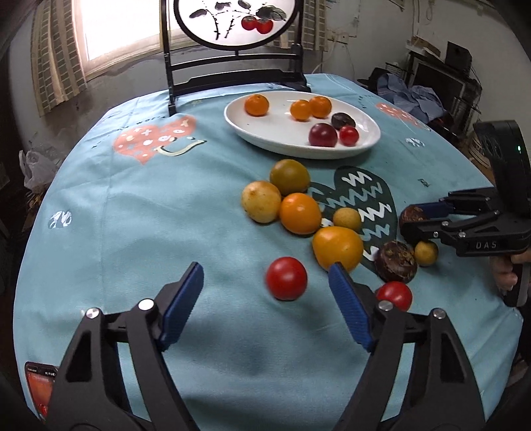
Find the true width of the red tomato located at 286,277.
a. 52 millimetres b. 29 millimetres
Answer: b.
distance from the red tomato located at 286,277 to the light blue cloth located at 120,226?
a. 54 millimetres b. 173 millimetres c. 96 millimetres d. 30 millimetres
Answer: b.
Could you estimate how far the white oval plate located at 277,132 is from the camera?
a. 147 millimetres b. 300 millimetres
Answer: b.
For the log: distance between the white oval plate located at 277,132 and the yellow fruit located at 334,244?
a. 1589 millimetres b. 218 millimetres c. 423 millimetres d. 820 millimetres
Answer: b.
